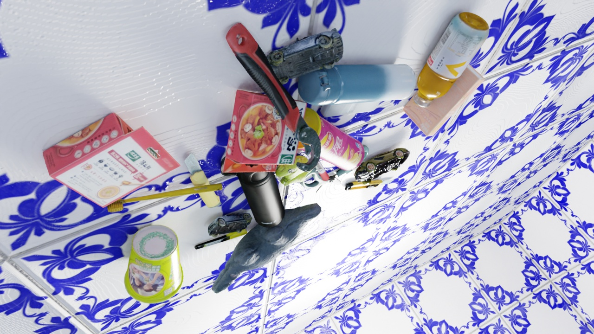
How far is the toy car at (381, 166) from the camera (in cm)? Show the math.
Edge pixels: (354, 176), (409, 152)
Actual size across the view ≈ 15.0 cm
Size in pixels = √((409 - 354)² + (176 - 152)²) = 60 px
Focal length ≈ 430 px
Depth = focal length · actual size / size in pixels = 430 · 15.0 / 60 = 107.5 cm
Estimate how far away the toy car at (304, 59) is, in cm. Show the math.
Edge pixels: (271, 67), (342, 42)
Actual size across the view ≈ 10.7 cm
Size in pixels = √((342 - 271)² + (67 - 42)²) = 75 px
Depth = focal length · actual size / size in pixels = 430 · 10.7 / 75 = 61.3 cm
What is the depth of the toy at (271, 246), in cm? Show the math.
Edge pixels: (211, 288), (319, 205)
Actual size across the view ≈ 31.5 cm
Size in pixels = √((319 - 211)² + (288 - 205)²) = 136 px
Depth = focal length · actual size / size in pixels = 430 · 31.5 / 136 = 99.6 cm
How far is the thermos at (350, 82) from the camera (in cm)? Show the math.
Edge pixels: (298, 87), (416, 79)
Actual size across the view ≈ 19.6 cm
Size in pixels = √((416 - 298)² + (87 - 79)²) = 118 px
Depth = focal length · actual size / size in pixels = 430 · 19.6 / 118 = 71.4 cm
